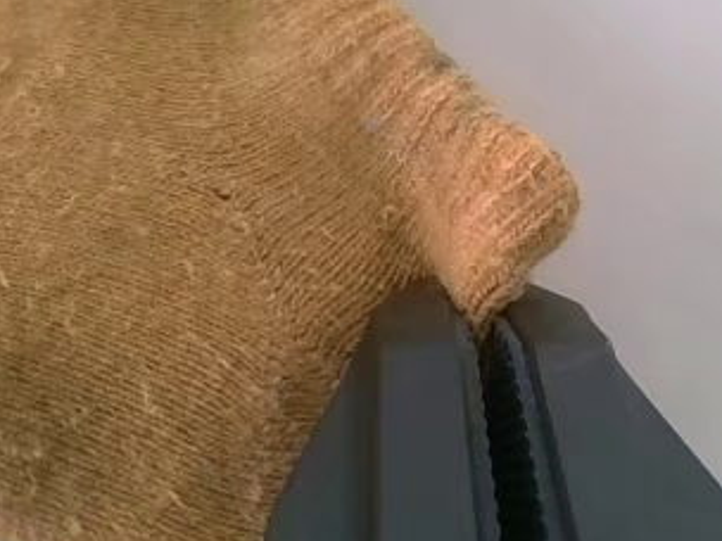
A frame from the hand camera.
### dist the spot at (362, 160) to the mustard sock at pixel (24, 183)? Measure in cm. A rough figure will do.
around 3 cm

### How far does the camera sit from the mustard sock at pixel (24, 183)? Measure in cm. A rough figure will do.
around 9 cm

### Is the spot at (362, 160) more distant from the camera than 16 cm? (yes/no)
no

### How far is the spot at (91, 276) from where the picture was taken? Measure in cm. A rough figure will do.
around 9 cm

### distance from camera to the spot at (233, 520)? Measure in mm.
around 87 mm

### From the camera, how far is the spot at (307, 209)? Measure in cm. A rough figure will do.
around 10 cm

